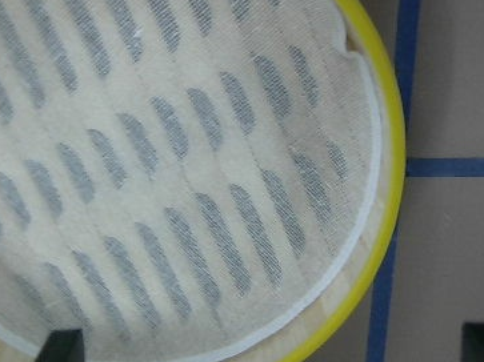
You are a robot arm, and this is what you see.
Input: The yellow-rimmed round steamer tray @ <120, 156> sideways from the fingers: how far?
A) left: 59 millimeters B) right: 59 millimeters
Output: A)
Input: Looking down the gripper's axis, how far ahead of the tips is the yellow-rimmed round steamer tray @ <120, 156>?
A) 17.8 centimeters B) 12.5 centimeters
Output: B)
